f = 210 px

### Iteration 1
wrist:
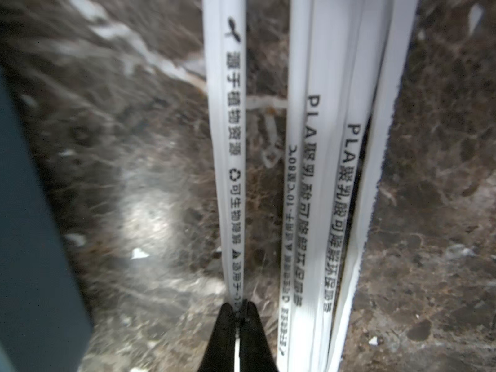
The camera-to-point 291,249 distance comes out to 10 cm.

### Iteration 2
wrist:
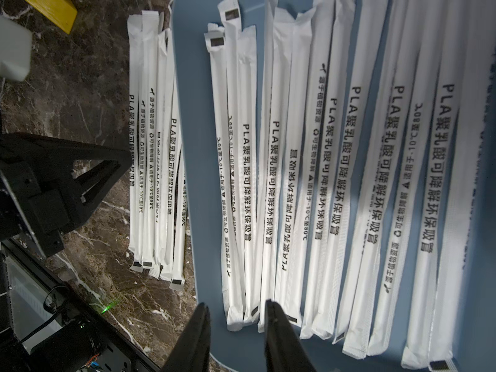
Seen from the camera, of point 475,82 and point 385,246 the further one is point 385,246.
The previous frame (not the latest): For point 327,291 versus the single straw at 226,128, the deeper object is point 327,291.
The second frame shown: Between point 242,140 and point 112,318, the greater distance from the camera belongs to point 112,318.
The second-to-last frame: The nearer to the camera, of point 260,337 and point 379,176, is point 260,337.
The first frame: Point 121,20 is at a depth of 7 cm.
